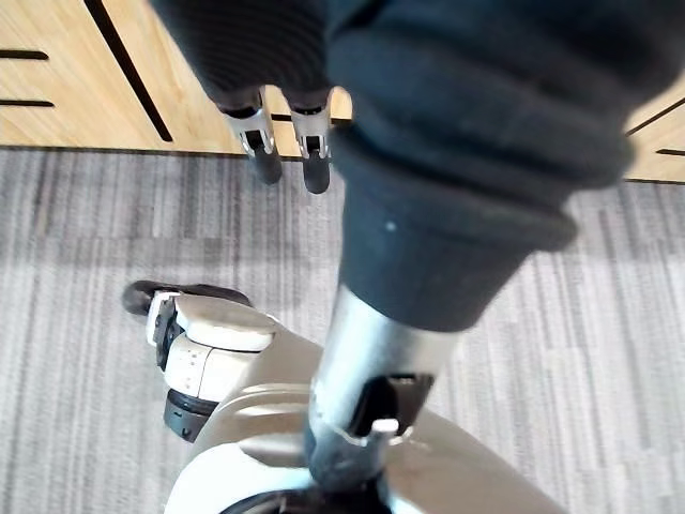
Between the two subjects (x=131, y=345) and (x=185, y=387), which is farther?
(x=131, y=345)

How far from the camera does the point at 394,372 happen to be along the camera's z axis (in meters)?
0.079

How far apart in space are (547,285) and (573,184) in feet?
2.580

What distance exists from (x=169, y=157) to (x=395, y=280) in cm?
69.1

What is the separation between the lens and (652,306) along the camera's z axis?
0.792 m

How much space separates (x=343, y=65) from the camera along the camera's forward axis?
56 millimetres

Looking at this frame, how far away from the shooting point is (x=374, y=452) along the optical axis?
90 millimetres

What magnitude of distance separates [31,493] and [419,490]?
2.260ft

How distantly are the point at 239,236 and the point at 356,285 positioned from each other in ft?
1.914

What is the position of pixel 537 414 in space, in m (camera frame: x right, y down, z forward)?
(0.383, 0.304, 0.667)

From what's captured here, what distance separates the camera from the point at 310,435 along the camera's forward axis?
96mm

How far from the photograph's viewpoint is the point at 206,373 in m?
0.262

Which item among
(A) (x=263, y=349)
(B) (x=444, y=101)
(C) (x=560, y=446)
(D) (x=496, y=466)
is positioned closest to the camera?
(B) (x=444, y=101)

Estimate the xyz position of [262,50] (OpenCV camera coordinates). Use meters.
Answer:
(-0.019, -0.047, 0.070)

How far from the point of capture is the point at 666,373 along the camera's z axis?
76.2cm

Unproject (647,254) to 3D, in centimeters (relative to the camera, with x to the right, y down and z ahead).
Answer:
(75.1, -3.2, 82.3)

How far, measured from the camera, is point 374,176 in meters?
0.052

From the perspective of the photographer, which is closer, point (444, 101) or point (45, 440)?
point (444, 101)

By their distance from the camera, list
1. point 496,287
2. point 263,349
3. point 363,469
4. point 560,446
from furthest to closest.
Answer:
point 560,446 → point 263,349 → point 363,469 → point 496,287

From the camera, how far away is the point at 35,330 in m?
0.523

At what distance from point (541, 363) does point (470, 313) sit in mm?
749

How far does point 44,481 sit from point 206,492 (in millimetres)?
615
